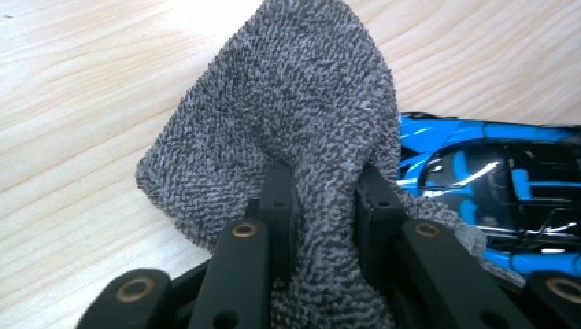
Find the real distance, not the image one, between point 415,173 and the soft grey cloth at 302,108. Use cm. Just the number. 5.7
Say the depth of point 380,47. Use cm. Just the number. 17.1
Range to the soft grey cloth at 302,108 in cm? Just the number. 9.2
